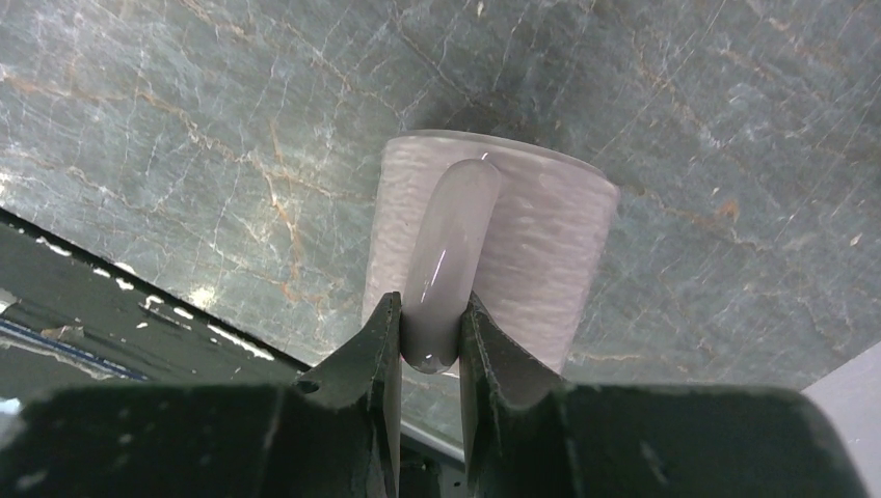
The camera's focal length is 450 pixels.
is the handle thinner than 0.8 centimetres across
no
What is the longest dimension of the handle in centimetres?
6.2 centimetres
